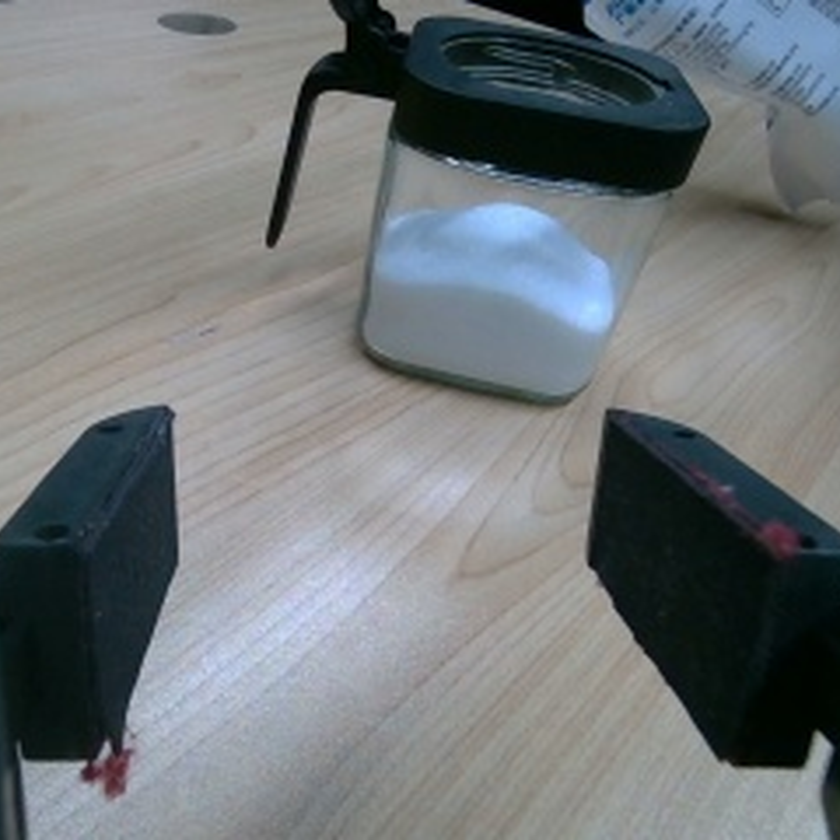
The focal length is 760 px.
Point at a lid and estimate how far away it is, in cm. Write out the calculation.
Position in the image: (554, 106)
Endpoints: (408, 77), (703, 136)
Size in pixels = sqrt((703 - 408)**2 + (136 - 77)**2) = 301 px
Physical size ~ 6.7 cm
Depth = focal length * physical size / size in pixels = 760 * 6.7 / 301 = 16.9 cm
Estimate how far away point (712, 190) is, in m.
0.362
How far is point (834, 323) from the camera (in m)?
0.275
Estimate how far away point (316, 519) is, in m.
0.179
